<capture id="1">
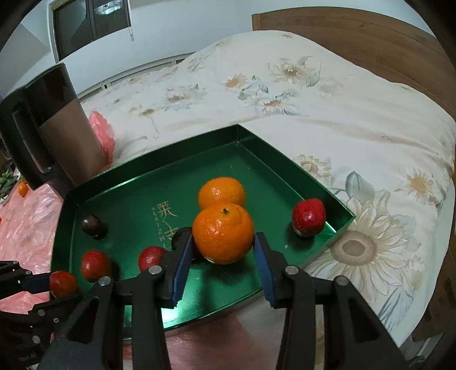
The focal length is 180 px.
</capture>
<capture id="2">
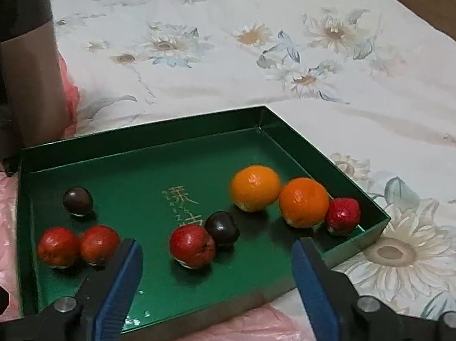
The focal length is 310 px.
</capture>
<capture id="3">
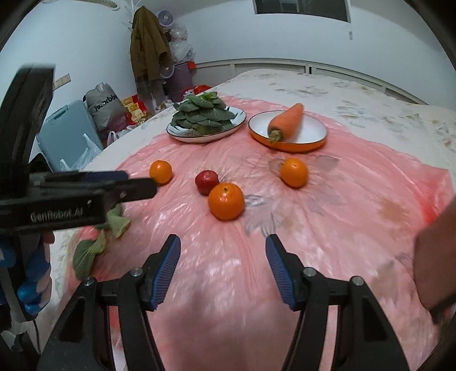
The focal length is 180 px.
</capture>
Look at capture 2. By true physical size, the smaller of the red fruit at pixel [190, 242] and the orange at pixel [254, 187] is the red fruit.
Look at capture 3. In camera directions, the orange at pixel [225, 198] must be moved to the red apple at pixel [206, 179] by 24 millimetres left, 24 millimetres up and 31 millimetres forward.
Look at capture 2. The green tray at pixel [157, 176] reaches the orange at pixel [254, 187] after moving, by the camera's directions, 92 millimetres right, 7 millimetres down and 51 millimetres back.
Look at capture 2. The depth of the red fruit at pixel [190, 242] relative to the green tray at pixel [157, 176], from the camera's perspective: closer.
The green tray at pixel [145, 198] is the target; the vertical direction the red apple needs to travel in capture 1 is up.
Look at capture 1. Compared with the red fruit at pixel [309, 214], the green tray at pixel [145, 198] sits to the left in the photo.
